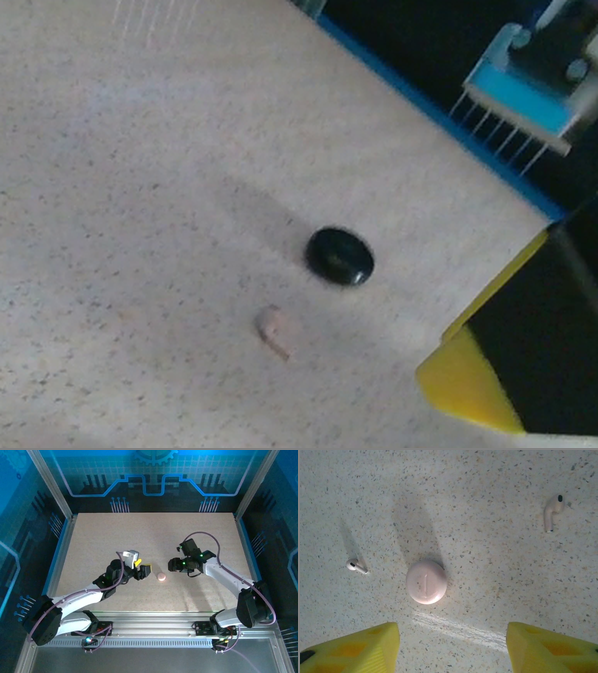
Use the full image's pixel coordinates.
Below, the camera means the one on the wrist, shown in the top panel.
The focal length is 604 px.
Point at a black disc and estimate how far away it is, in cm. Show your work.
Position in the image: (341, 255)
Endpoints: (307, 240), (371, 272)
Apparent size = √((371 − 307)² + (272 − 240)²) = 72 px
Actual size ≈ 4.9 cm
Depth = focal length × actual size / apparent size = 604 × 4.9 / 72 = 41.1 cm
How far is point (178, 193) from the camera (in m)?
0.42
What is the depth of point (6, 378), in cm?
28.5
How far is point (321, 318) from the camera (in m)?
0.39
